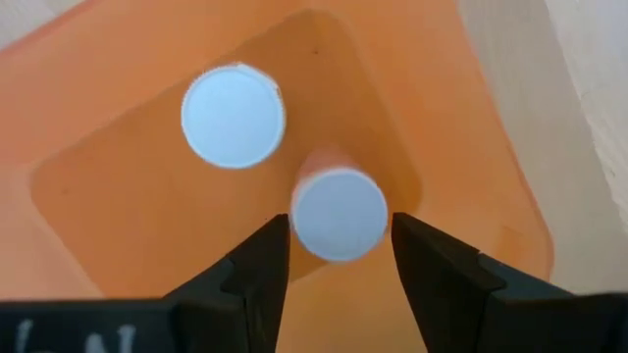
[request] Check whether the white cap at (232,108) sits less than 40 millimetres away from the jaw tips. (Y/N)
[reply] N
